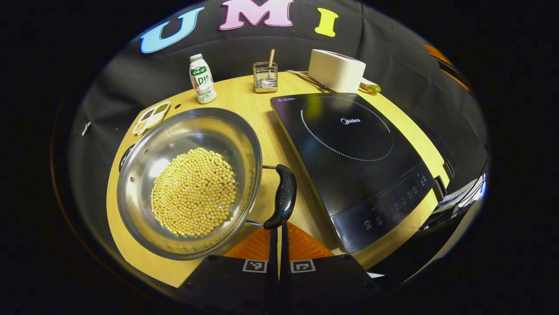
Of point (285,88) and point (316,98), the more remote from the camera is point (285,88).
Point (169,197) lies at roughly 185 millimetres from the camera.
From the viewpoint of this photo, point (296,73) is 501 millimetres away.
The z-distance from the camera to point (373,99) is 405 millimetres.
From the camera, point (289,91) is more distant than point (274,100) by 126 millimetres.
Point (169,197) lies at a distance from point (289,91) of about 458 millimetres.
